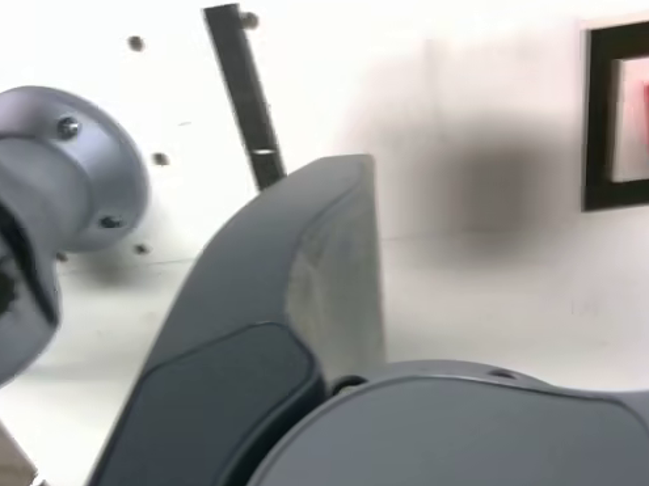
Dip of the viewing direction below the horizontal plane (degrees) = 57
